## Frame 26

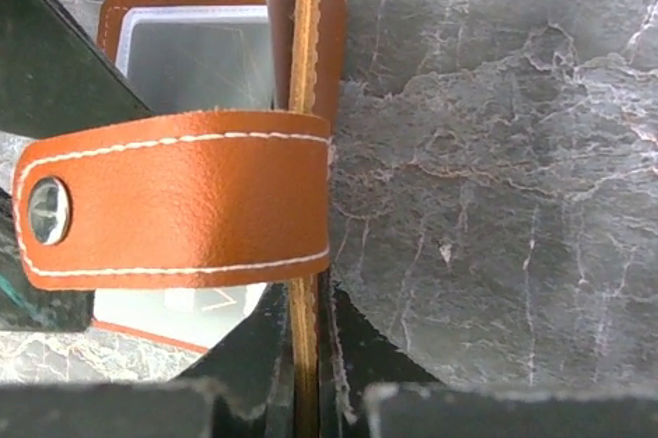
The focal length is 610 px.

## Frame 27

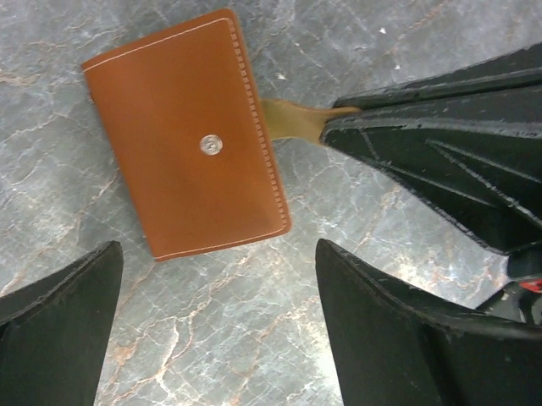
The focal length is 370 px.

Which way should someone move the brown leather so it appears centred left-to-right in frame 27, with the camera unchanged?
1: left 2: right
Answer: 2
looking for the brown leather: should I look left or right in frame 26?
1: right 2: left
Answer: 2
